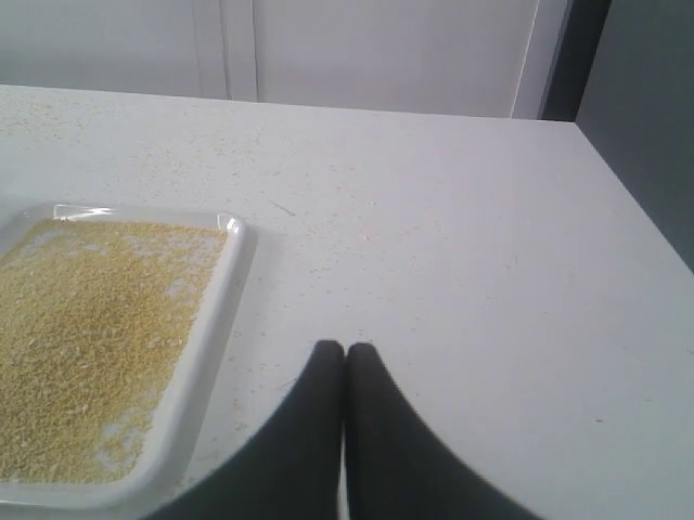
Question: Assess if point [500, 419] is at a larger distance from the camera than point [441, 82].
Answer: Nope

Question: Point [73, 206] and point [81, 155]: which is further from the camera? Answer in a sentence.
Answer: That would be point [81, 155].

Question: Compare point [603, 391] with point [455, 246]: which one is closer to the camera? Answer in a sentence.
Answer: Point [603, 391] sits closer.

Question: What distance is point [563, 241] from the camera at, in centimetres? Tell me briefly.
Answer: Roughly 48.1 cm from the viewpoint.

